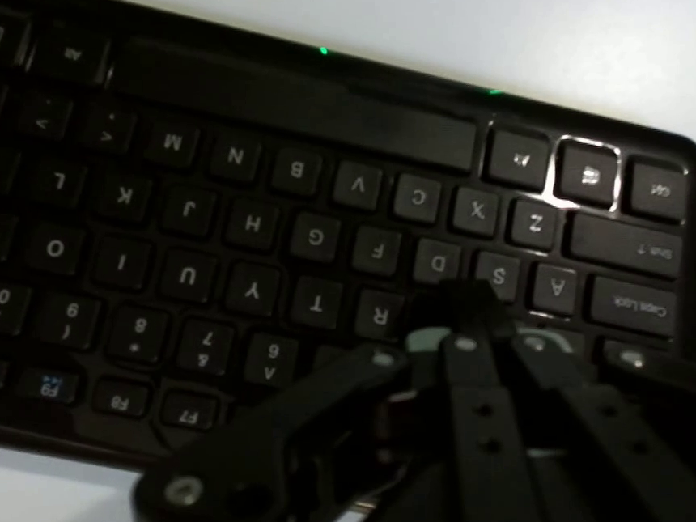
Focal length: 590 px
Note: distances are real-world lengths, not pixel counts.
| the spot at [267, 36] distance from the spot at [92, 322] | 4 inches |
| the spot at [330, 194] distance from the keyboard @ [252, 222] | 1 inch |
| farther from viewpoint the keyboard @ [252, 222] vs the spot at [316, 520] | The keyboard @ [252, 222] |
